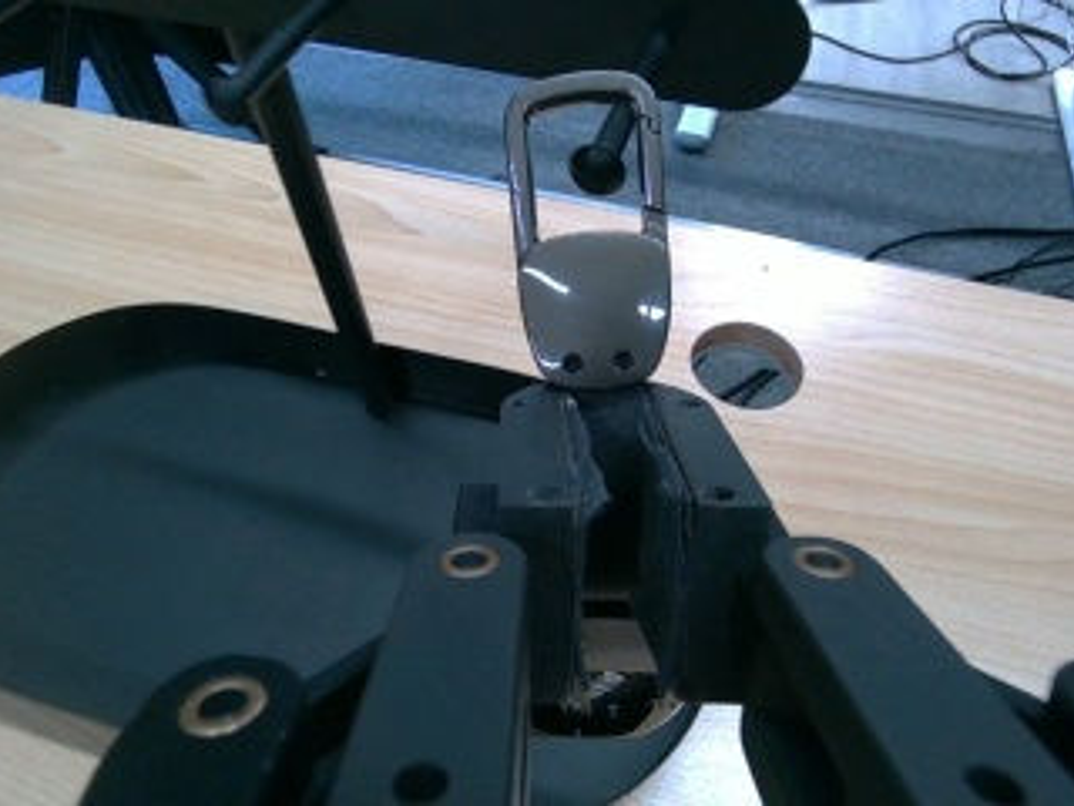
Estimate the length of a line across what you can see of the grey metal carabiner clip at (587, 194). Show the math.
Real span ~ 4.5 cm
Opposite edges: (579, 75), (600, 387)
Apparent span = sqrt((600 - 579)**2 + (387 - 75)**2) = 313 px
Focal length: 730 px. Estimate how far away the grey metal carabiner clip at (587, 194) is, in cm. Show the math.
Distance from the camera = focal length * real span / apparent span = 730 * 4.5 / 313 = 10.5 cm
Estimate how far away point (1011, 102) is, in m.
1.543
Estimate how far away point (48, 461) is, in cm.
29.1
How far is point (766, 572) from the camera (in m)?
0.073
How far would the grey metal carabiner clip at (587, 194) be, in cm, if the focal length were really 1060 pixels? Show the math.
Distance from the camera = focal length * real span / apparent span = 1060 * 4.5 / 313 = 15.2 cm
